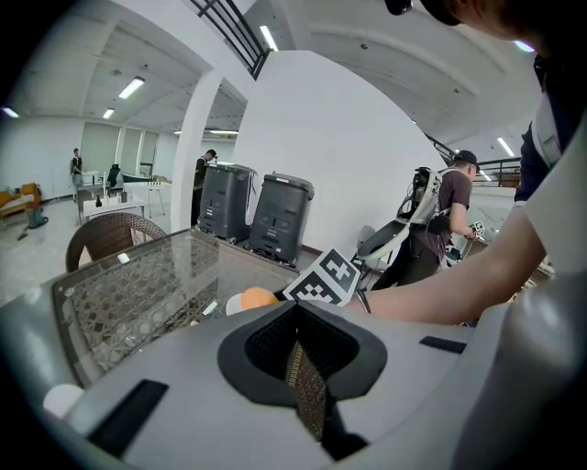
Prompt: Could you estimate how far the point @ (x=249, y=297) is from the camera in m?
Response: 0.26 m

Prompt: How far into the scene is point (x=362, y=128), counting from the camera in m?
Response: 1.56 m

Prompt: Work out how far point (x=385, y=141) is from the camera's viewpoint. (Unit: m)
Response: 1.54 m

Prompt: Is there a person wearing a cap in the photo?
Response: Yes, a person on the right is wearing a dark cap.

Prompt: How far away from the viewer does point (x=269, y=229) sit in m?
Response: 1.47 m

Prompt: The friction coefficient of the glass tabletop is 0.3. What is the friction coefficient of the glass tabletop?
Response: 0.3

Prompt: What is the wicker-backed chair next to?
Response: The wicker-backed chair is next to the glass-topped table.

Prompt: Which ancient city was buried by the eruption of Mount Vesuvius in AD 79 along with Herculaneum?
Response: Pompeii was buried by that eruption along with Herculaneum.

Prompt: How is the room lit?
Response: Brightly, by ceiling lights

